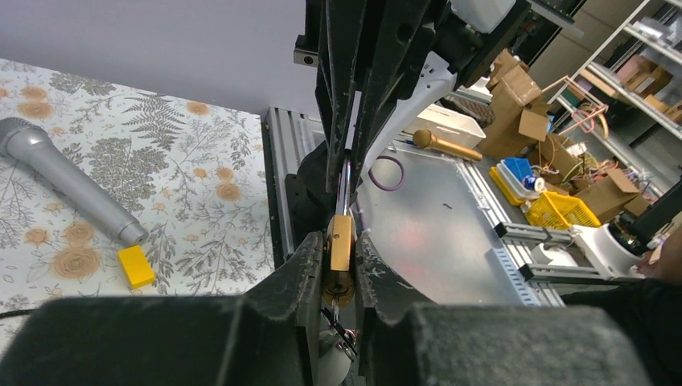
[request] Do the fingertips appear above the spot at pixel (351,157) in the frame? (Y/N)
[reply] N.
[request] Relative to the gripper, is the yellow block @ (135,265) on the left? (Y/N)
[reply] Y
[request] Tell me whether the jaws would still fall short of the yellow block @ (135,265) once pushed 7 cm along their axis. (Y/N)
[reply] Y
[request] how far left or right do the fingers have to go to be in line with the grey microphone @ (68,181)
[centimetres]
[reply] 34.0 cm left, more or less.
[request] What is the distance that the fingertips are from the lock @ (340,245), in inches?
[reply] Looks like 0.8 in.
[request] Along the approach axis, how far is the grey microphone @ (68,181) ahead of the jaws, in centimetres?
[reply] Approx. 20.7 cm.
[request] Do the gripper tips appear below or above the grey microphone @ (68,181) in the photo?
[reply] In the photo, the gripper tips are below the grey microphone @ (68,181).
